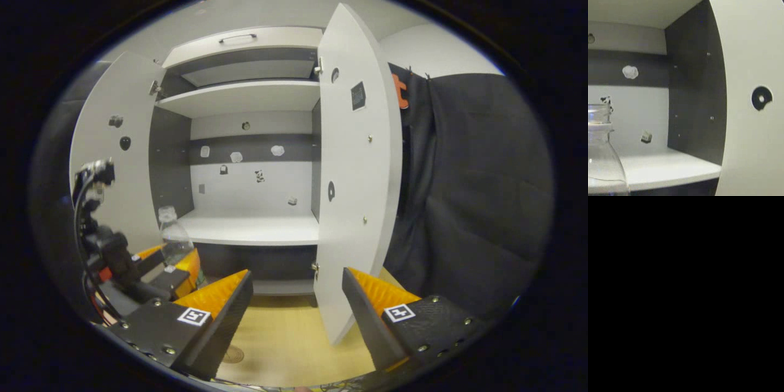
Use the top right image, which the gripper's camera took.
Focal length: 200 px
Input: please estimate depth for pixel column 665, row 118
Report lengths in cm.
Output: Pixel column 665, row 118 has a depth from the camera of 62.9 centimetres.
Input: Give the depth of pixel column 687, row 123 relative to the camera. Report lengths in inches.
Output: Pixel column 687, row 123 is at a depth of 21.5 inches.
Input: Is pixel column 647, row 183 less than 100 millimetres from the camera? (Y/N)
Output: N
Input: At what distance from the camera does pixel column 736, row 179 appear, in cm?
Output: Seen from the camera, pixel column 736, row 179 lies at a depth of 35.0 centimetres.
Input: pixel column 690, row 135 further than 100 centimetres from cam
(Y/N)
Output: N
